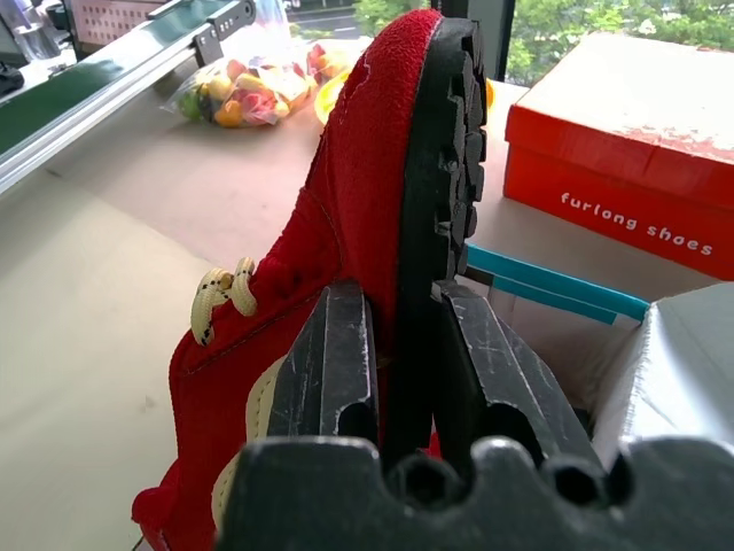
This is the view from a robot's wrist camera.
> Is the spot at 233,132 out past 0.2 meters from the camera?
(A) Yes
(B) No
A
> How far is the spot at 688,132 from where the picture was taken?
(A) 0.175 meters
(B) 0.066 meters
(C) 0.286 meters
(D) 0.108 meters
C
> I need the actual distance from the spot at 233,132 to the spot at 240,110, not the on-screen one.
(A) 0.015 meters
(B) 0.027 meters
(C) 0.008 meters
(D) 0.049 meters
B
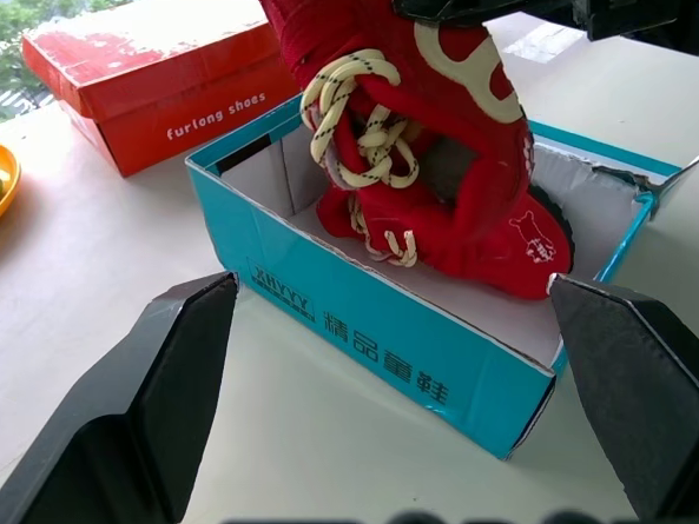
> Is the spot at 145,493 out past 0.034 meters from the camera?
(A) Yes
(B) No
A
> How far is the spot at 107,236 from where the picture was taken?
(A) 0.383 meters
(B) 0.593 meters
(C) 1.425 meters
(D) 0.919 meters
A
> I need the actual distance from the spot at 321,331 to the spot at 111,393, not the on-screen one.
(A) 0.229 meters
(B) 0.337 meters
A
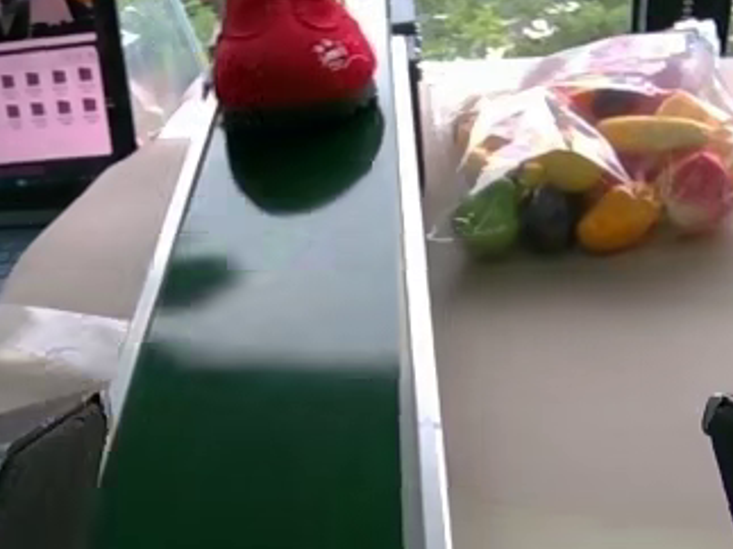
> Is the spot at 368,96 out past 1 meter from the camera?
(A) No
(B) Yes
A
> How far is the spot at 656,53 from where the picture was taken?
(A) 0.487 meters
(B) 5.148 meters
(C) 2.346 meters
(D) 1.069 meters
A
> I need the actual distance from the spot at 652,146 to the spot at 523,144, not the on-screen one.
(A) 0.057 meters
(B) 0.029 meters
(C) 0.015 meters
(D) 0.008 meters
A
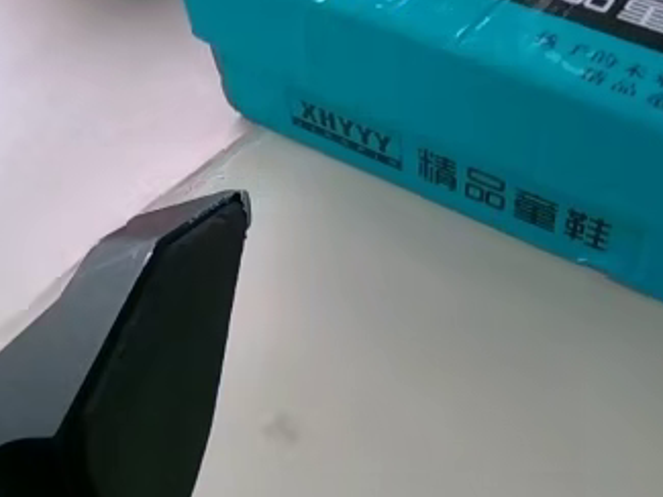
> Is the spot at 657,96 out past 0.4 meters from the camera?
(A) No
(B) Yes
A
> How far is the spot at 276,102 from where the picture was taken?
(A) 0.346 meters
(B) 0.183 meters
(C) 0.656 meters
A
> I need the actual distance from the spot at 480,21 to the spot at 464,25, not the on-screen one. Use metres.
0.006 meters
